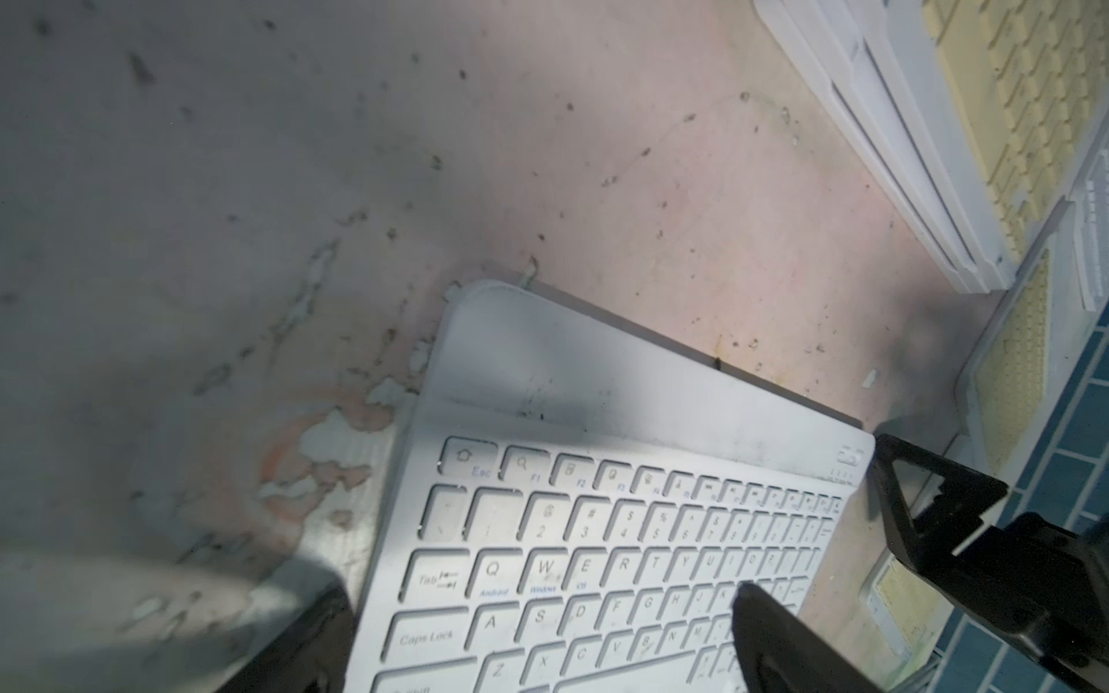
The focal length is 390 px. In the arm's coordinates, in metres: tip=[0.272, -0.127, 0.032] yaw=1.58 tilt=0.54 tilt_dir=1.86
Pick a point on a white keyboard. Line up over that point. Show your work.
White keyboard: pixel (568, 552)
Where the gripper would land: (511, 541)
Gap right in the image ≈ 0.019 m
Gap up in the image ≈ -0.011 m
Image right, in the arm's axes = (cos(yaw), sin(yaw)) = (cos(1.58), sin(1.58)) = (-0.009, 1.000)
Image up, in the arm's axes = (-sin(yaw), cos(yaw)) = (-1.000, -0.009)
Move = gap right × image right + gap up × image up = 0.019 × (-0.009, 1.000) + (-0.011) × (-1.000, -0.009) = (0.011, 0.019) m
Goal = tip + move = (0.272, -0.127) + (0.011, 0.019) = (0.283, -0.108) m
Length of the move = √(0.011² + 0.019²) = 0.022 m
Lined up before moving (within 0.02 m)? 0.022 ≥ 0.02, so no
